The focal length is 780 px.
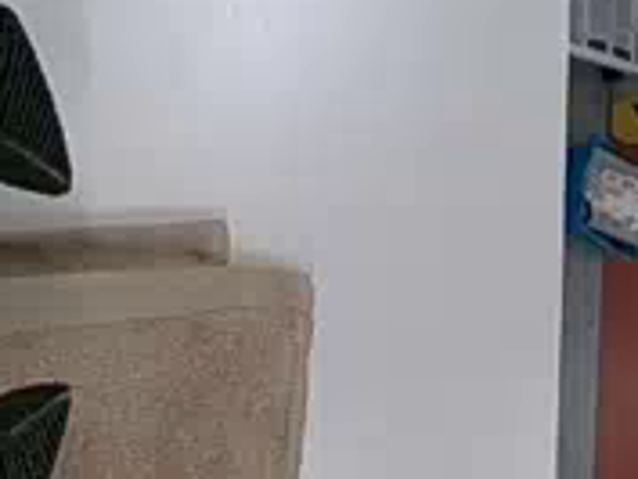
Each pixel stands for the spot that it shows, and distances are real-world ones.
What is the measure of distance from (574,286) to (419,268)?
67.39 inches

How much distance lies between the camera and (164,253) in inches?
10.62

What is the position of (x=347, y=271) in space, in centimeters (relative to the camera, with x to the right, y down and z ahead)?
(1.2, 1.4, 32.7)

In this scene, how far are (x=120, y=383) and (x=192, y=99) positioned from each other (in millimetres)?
102

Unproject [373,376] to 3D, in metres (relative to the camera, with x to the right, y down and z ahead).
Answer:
(0.024, 0.060, 0.336)

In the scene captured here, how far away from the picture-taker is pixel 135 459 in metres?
0.26

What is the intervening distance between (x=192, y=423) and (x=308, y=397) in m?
0.05

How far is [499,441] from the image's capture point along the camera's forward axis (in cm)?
39.6

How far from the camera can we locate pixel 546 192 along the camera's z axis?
417 mm

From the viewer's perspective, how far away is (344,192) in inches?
12.81

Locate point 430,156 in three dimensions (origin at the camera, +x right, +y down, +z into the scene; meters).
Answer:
(0.051, -0.037, 0.358)

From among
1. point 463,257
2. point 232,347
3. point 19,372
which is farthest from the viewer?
point 463,257

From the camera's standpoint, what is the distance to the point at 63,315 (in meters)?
0.25

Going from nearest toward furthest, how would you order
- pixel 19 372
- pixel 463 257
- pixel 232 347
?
pixel 19 372
pixel 232 347
pixel 463 257

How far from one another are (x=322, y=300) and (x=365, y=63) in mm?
101

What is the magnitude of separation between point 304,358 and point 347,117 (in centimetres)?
10.0

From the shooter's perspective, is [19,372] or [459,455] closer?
[19,372]

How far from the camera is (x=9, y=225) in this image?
24.0cm

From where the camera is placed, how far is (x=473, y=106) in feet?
1.23

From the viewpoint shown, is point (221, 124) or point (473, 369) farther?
point (473, 369)

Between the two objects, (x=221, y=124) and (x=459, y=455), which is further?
(x=459, y=455)

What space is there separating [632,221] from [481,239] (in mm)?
1637

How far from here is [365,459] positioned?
334mm
